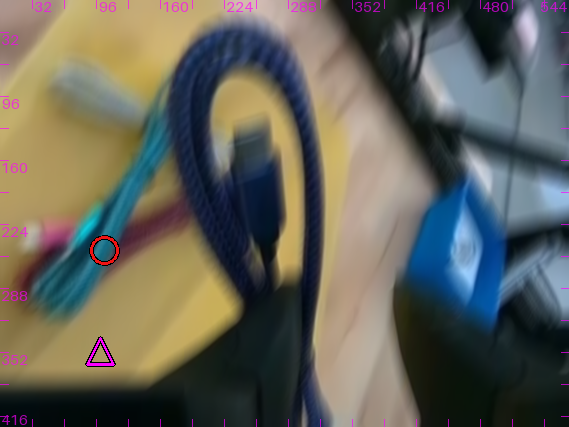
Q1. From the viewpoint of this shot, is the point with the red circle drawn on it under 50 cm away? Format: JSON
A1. {"estimate": true}

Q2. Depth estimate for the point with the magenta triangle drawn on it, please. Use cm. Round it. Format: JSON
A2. {"estimate_cm": 22}

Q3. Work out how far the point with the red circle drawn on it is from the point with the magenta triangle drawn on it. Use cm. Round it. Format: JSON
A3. {"estimate_cm": 6}

